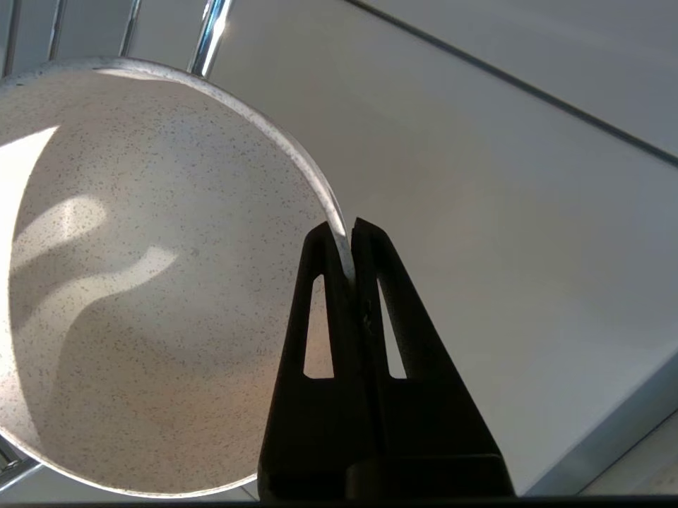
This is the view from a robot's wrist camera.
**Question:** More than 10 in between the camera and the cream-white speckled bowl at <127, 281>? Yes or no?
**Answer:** No.

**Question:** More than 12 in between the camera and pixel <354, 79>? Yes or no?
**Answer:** No.

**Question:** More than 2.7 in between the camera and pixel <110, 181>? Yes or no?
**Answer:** Yes.

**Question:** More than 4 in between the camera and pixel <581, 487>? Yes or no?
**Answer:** Yes.

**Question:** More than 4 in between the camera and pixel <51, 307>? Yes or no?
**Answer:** Yes.

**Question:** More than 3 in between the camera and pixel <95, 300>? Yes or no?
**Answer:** Yes.

